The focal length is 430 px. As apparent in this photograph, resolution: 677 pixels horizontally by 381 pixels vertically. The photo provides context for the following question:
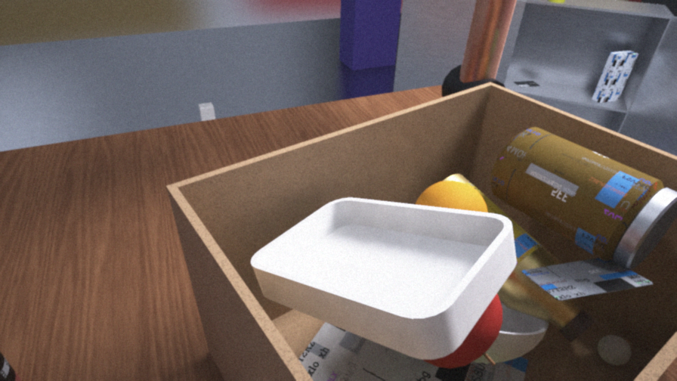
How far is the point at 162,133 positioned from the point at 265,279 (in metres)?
0.634

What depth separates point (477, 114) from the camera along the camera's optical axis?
537 millimetres

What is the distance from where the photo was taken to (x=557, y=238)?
0.517m

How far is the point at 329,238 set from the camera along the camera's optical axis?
402mm

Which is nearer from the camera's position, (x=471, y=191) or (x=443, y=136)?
(x=471, y=191)

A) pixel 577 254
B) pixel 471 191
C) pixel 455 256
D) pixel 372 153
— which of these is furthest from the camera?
pixel 577 254

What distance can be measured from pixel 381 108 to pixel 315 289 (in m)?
0.747

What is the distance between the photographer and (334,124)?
0.908 m

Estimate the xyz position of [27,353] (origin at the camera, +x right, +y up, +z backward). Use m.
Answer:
(-0.335, -0.175, -0.460)

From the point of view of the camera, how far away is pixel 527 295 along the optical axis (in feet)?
1.292

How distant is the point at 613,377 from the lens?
1.472 ft

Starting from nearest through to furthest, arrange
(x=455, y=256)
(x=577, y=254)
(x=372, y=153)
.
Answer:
(x=455, y=256), (x=372, y=153), (x=577, y=254)

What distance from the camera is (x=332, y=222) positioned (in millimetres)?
410

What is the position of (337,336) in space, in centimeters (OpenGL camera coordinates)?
(-0.1, -15.7, -46.2)

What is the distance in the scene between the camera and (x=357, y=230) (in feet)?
1.316

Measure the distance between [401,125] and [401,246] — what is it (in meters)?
0.157

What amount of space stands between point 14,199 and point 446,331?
721mm

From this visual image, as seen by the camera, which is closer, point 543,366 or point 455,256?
point 455,256

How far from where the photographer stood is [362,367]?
0.433 m

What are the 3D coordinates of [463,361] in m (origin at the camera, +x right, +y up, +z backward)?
(0.089, -0.121, -0.302)

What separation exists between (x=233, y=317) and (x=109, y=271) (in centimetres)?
35.6

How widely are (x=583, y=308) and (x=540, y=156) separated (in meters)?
0.238
